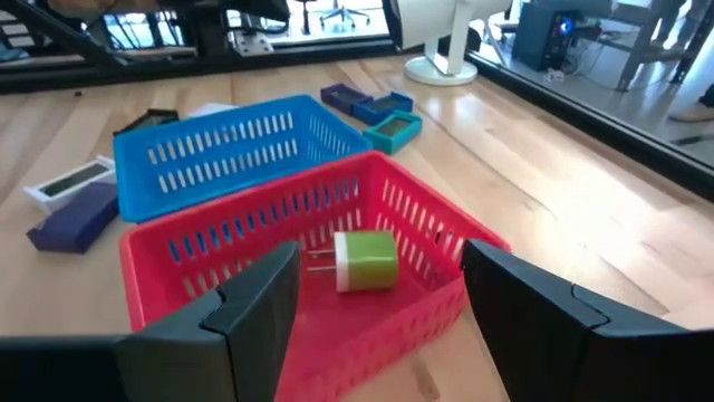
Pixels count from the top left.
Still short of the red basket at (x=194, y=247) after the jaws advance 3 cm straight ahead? yes
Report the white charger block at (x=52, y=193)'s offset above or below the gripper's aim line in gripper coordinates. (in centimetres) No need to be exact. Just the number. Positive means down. 4
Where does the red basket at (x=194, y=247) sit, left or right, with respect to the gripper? left
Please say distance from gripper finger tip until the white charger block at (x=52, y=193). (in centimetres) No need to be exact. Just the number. 30
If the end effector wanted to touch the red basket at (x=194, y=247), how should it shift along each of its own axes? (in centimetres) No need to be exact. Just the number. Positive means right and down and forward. (-10, 4, 8)
